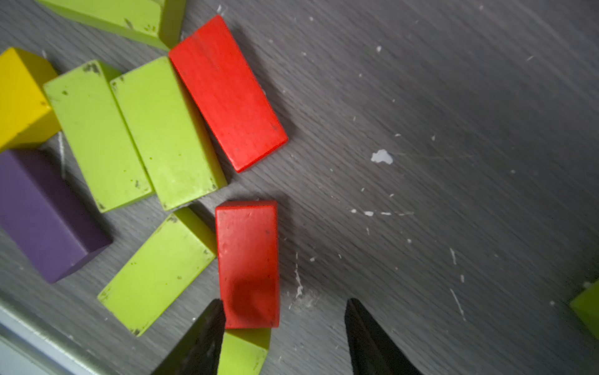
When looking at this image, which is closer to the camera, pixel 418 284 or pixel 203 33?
pixel 203 33

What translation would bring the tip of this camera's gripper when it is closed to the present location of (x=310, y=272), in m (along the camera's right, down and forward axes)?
(0.012, -0.008, 0.020)

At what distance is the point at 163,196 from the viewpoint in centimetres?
9.9

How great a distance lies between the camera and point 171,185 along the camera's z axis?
0.099 metres

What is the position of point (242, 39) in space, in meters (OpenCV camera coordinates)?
(-0.022, -0.068, 0.102)

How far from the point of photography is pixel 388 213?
0.110 m

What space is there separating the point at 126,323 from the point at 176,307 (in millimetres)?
23

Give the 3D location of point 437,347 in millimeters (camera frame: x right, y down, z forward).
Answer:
(84, 83, 118)

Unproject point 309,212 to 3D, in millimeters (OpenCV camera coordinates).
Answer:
(11, 11, 111)

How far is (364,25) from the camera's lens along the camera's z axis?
10.0 cm

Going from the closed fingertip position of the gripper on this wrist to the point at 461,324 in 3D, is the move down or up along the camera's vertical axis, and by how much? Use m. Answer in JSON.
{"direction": "down", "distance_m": 0.019}

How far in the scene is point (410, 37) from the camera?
0.327 feet

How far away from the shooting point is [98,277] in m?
0.121

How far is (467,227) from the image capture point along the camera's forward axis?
109mm

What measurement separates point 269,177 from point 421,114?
0.082 metres

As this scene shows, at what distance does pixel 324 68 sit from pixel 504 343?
16.9cm

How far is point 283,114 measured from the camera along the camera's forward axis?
106 mm

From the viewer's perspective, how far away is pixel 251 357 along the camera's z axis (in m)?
0.108

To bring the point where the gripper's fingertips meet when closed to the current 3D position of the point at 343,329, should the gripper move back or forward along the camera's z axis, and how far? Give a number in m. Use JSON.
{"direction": "forward", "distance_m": 0.023}

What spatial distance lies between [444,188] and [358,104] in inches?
2.35

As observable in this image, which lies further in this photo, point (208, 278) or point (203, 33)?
point (208, 278)

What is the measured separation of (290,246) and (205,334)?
0.176 feet

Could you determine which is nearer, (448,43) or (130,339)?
(448,43)

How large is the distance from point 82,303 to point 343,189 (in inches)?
6.44

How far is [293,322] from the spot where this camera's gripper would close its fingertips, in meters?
0.031
